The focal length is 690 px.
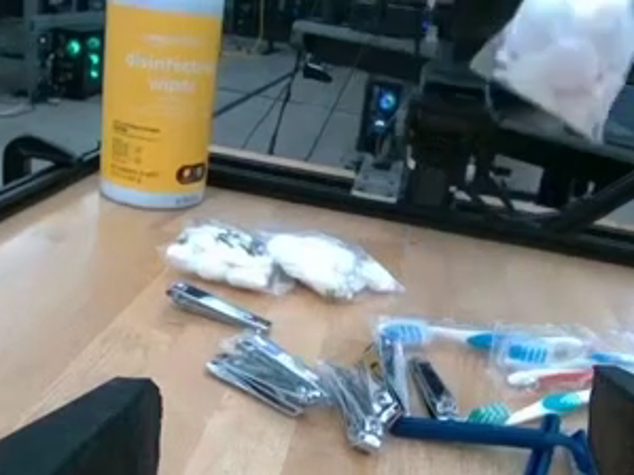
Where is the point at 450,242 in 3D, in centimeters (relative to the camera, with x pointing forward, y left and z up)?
(70.4, -13.6, -0.6)

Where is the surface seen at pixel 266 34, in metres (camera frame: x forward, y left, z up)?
(4.861, 0.359, 1.411)

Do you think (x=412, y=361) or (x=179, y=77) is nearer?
(x=412, y=361)

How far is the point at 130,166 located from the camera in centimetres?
65.7

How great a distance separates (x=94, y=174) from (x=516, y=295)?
45.0cm

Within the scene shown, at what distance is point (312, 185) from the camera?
2.530ft

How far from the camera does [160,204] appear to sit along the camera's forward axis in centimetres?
66.9

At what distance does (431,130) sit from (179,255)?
32.5cm

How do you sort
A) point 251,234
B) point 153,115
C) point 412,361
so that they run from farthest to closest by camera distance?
point 153,115, point 251,234, point 412,361

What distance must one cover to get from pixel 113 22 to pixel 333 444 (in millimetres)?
444

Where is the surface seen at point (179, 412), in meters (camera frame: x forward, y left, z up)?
(0.378, 0.077, -0.098)

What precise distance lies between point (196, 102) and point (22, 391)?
1.165 ft

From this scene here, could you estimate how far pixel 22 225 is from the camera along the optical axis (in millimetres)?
584

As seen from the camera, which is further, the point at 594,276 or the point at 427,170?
the point at 427,170

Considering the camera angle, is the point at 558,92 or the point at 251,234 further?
the point at 251,234

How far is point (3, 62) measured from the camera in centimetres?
462.7

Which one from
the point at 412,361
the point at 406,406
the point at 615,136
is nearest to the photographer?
the point at 406,406

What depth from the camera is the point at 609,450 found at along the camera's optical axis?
0.322 ft

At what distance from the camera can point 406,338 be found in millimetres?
486

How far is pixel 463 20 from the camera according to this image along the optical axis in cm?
48.0

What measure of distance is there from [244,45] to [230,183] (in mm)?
4435

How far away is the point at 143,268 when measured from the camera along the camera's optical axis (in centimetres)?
54.3

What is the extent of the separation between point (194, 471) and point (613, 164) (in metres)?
0.84
